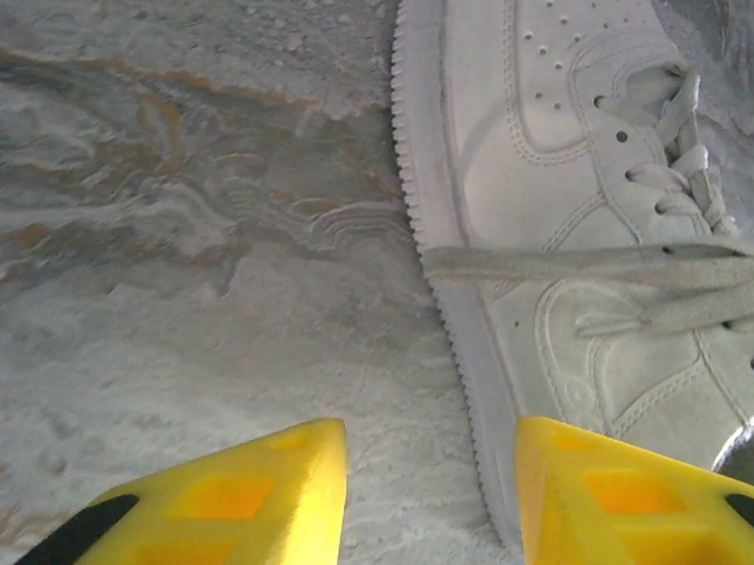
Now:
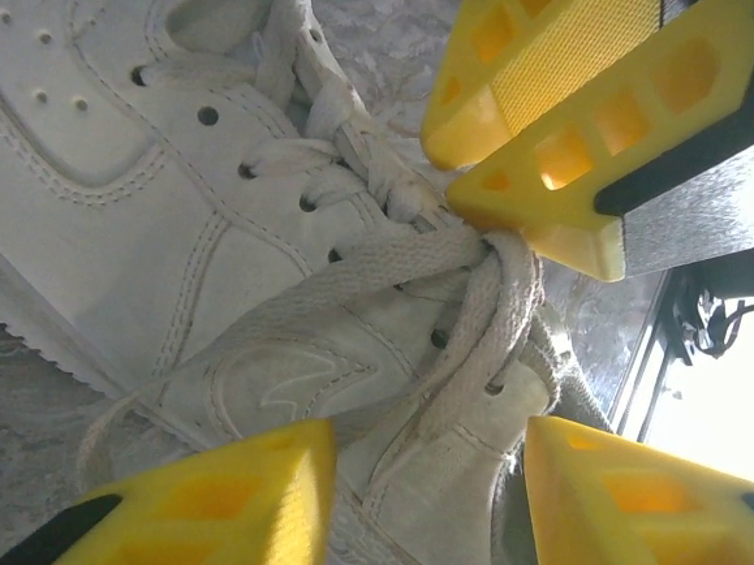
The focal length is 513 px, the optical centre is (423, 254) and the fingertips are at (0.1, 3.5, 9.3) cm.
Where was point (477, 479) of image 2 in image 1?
[720, 431]
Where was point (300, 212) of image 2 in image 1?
[652, 212]
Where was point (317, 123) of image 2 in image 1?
[684, 164]
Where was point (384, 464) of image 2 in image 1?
[649, 395]
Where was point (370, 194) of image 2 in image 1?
[704, 217]
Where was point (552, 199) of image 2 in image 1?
out of view
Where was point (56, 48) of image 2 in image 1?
[561, 73]
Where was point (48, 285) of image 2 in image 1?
[476, 198]
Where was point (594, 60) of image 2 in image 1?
out of view
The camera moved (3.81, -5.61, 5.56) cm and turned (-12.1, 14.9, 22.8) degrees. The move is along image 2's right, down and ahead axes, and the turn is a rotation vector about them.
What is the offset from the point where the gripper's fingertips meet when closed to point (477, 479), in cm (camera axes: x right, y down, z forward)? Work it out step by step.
Match in image 1: (720, 431)
Lens distortion: small
With the camera's turn undone = (720, 431) rotated by (12.1, -14.9, -22.8) degrees = (578, 220)
Disparity in y = 220 - 479 = -259 px
Pixels from centre = 220 - 254 = -34 px
Depth = (focal length · move down - pixels from centre · move ahead) / disparity = (513 · (-5.61) - (-34) · 5.56) / (-259) = (-2877.93 - (-189.04)) / (-259) = -2688.89 / (-259) = 10.4 cm
Right of the camera = (x - centre x) · depth / focal length = (477 - 423) · 10.4 / 513 = 1.1 cm
Down from the camera = (y - centre y) · depth / focal length = (479 - 254) · 10.4 / 513 = 4.6 cm
Offset = (right, down, depth) - fingertips = (1.1, 4.6, 10.4) - (0.1, 3.5, 9.3) = (1.0, 1.1, 1.1) cm
If I closed now, would that point be between the fingertips? maybe
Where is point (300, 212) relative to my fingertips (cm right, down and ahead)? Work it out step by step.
Match in image 1: (652, 212)
Lens distortion: small
With the camera's turn undone = (652, 212) rotated by (12.1, -14.9, -22.8) degrees = (463, 49)
Disparity in x = 463 - 300 = 163 px
Pixels from centre = 463 - 423 = 40 px
Depth = (focal length · move right - pixels from centre · move ahead) / disparity = (513 · 3.81 - 40 · 5.56) / 163 = (1954.53 - 222.4) / 163 = 1732.13 / 163 = 10.6 cm
Right of the camera = (x - centre x) · depth / focal length = (300 - 423) · 10.6 / 513 = -2.5 cm
Down from the camera = (y - centre y) · depth / focal length = (212 - 254) · 10.6 / 513 = -0.9 cm
Offset = (right, down, depth) - fingertips = (-2.5, -0.9, 10.6) - (0.1, 3.5, 9.3) = (-2.6, -4.4, 1.3) cm
If I closed now, would that point be between the fingertips? no
